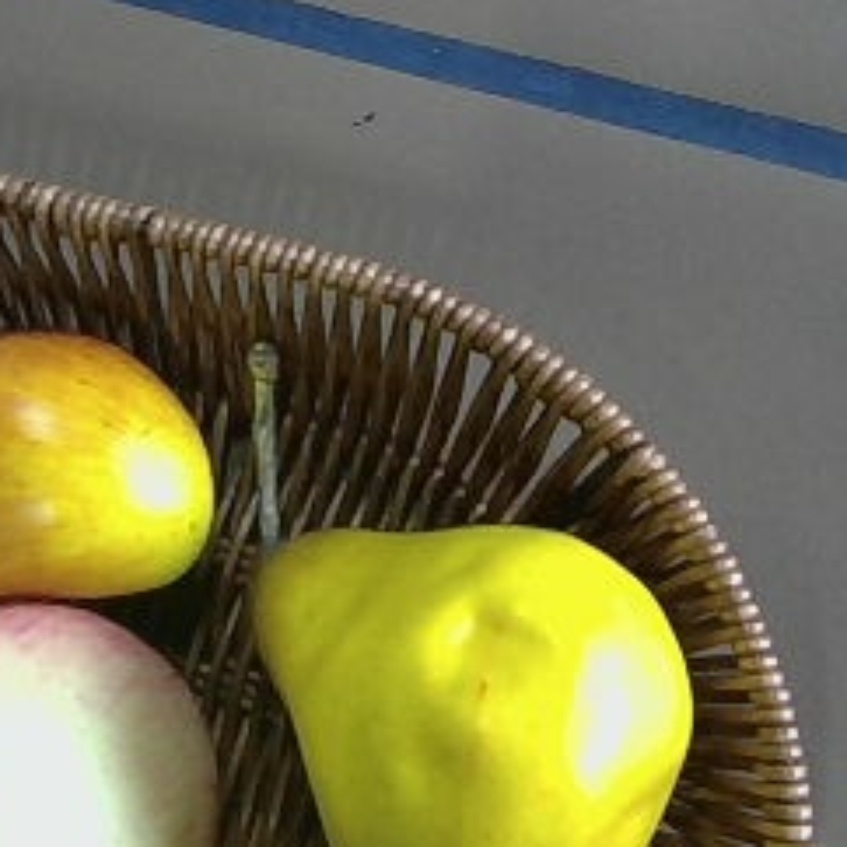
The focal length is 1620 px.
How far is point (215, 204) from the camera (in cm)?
36.7
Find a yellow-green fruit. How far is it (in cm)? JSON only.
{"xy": [484, 684], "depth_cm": 26.6}
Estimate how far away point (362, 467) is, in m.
0.346
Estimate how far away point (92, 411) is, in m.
0.310
